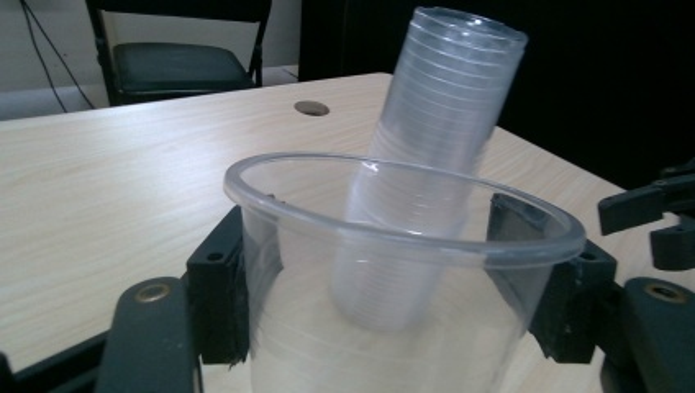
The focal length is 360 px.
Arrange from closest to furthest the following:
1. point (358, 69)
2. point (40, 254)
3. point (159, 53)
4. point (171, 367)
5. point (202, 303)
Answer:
point (171, 367), point (202, 303), point (40, 254), point (159, 53), point (358, 69)

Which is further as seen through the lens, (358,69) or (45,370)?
(358,69)

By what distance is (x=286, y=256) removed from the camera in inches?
2.39

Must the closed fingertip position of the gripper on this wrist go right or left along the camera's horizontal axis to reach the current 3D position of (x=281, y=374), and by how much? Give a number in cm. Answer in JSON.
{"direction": "left", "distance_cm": 2.3}

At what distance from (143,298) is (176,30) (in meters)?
1.52

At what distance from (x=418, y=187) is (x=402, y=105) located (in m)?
0.05

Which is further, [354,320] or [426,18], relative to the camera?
[426,18]

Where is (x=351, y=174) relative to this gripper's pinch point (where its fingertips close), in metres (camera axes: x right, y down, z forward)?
(-0.008, -0.016, 0.018)

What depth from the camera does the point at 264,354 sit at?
0.235 feet

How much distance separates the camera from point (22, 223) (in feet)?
0.82

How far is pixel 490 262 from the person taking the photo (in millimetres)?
56

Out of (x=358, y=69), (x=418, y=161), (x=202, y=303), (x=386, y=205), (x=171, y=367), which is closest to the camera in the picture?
(x=171, y=367)

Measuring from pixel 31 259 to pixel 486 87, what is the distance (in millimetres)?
290

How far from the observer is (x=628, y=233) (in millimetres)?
387

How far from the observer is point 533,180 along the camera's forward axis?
44.3 centimetres

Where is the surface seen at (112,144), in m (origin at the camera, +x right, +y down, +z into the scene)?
(-0.229, -0.051, 0.344)

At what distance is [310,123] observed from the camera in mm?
454

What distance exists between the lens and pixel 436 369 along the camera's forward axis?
63mm

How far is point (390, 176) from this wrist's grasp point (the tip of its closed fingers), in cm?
2.8

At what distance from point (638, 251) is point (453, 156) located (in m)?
0.33

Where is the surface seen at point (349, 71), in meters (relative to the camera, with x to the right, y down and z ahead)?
(0.009, -0.537, 1.518)

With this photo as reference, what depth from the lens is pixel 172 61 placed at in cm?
110.7

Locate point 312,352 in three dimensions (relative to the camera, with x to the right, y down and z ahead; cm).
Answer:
(-0.6, 2.8, 6.4)

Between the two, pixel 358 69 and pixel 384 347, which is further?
pixel 358 69

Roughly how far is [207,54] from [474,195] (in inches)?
51.13

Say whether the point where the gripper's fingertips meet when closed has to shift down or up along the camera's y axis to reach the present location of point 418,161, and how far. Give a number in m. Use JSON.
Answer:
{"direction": "up", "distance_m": 0.024}

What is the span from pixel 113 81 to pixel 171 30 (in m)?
0.45
